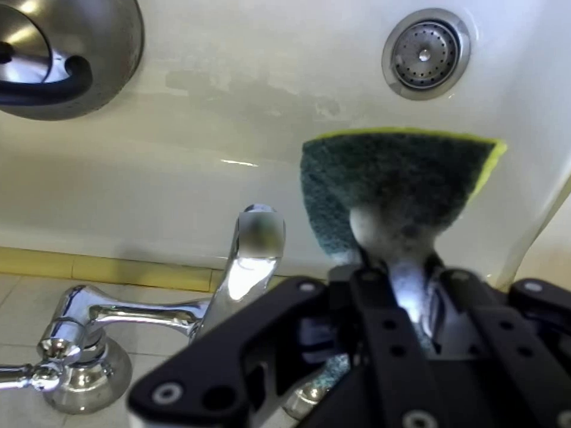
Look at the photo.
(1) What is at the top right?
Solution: It is a round metal sink drain with a strainer.
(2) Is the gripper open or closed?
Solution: Closed on an object.
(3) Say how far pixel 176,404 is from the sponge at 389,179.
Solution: 9.8 cm
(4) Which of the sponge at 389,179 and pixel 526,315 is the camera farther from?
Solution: The sponge at 389,179 is the more distant one.
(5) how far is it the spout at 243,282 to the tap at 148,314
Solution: Looks like 14.4 cm.
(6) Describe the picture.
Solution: A black gripper holds a dark green and yellow sponge over a white sink with a chrome faucet, a metal drain and a metal kettle-like item with a black handle.
